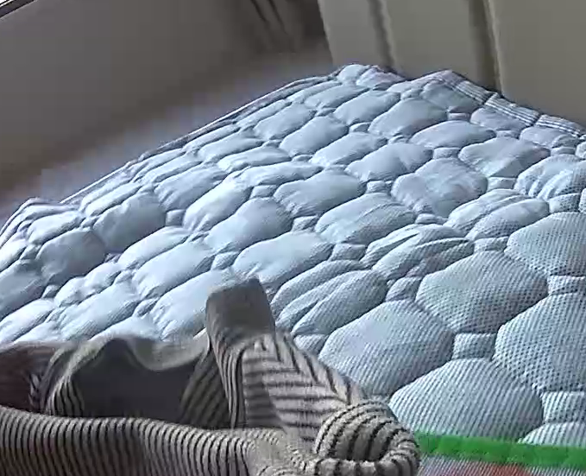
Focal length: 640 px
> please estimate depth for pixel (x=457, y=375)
32.3 cm.
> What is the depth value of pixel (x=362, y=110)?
68.7 cm.
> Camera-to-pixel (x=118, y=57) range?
153.7 cm.
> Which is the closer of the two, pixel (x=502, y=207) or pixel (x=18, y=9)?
Pixel (x=502, y=207).
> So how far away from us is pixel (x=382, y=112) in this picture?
66.8 cm.
